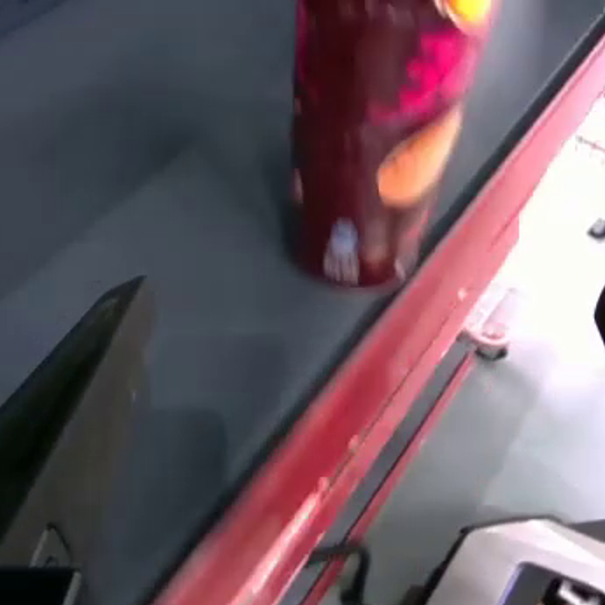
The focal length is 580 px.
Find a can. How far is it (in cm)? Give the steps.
Pixel: (372, 142)
Edge pixels: (293, 139), (454, 144)
Apparent size = √((454 - 293)² + (144 - 139)²) = 161 px
Actual size ≈ 6.0 cm
Distance = focal length × actual size / apparent size = 580 × 6.0 / 161 = 21.6 cm
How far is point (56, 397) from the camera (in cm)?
8.8
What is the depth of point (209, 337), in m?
0.255
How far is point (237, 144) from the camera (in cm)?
31.4
